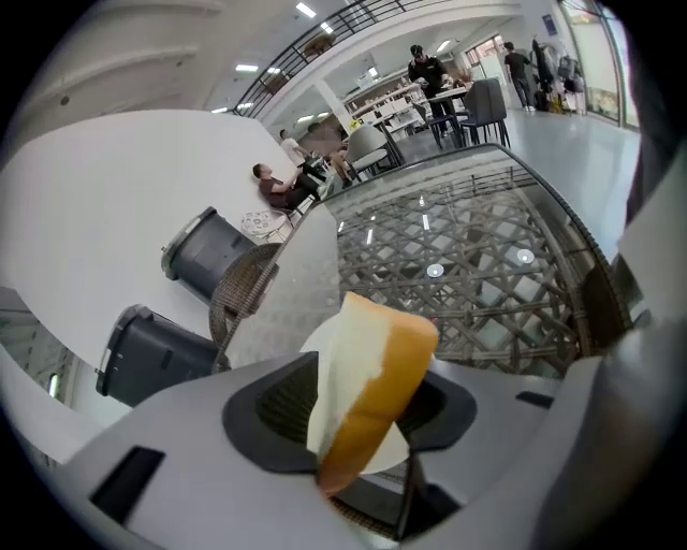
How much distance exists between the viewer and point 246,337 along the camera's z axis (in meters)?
0.301

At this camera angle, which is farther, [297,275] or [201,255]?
[201,255]

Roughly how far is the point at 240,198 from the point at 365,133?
1.741 m

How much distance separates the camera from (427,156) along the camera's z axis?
194.7 centimetres

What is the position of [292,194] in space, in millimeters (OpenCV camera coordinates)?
(-743, -1095, 2025)

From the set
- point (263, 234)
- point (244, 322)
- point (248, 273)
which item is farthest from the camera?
point (263, 234)

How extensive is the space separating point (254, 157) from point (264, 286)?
283.9cm

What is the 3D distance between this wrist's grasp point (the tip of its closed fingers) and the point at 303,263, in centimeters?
30.0

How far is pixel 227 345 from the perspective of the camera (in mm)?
306

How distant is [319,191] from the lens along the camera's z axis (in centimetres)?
191.0

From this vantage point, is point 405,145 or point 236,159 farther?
point 405,145

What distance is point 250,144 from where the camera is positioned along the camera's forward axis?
1.995 metres

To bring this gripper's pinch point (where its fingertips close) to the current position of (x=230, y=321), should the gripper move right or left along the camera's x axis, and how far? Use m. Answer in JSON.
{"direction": "left", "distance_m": 0.583}

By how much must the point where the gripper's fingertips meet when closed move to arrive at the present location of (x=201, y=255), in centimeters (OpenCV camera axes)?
(-95.4, -18.2, 73.1)

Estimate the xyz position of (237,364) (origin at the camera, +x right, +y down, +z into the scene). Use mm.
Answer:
(-217, 179, 262)

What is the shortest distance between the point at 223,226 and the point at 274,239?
114.9 centimetres

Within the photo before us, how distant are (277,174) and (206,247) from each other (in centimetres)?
222.7

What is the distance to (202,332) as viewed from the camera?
129.5 cm

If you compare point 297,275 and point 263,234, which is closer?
point 297,275

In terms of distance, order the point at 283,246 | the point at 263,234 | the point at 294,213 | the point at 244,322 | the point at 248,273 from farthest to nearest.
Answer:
the point at 294,213, the point at 263,234, the point at 248,273, the point at 283,246, the point at 244,322

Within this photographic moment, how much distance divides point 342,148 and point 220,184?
83.39 inches

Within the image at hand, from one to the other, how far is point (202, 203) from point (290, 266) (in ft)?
6.592

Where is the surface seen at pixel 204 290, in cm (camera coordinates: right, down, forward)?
(-94.8, 10.5, 87.3)

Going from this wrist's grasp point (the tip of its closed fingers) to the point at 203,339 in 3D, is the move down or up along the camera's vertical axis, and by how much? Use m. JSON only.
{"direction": "down", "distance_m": 0.406}

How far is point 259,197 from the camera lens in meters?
2.092

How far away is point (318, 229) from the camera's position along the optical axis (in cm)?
45.4

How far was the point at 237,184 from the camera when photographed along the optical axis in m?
1.808
